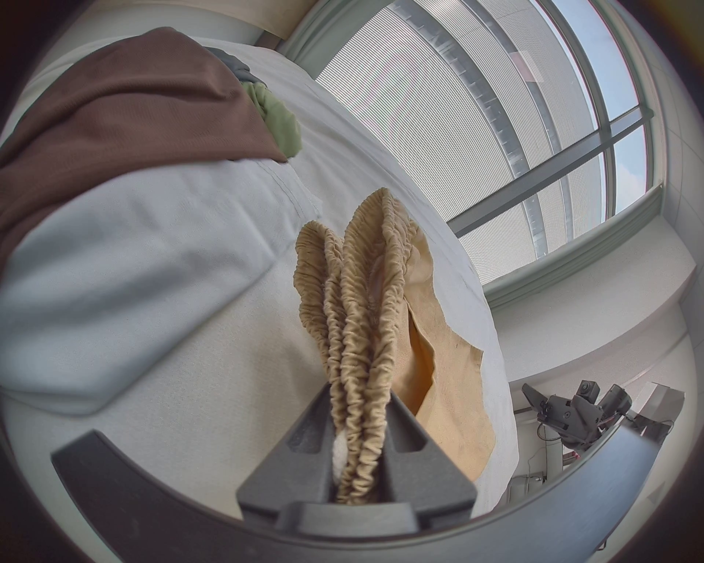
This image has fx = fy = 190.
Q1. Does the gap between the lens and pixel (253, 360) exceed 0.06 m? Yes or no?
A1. yes

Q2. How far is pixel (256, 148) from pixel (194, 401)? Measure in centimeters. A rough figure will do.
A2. 18 cm

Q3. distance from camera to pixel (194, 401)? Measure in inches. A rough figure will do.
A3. 3 in

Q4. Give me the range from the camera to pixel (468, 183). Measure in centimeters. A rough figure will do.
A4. 110 cm

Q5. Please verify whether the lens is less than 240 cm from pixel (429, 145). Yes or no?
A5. yes

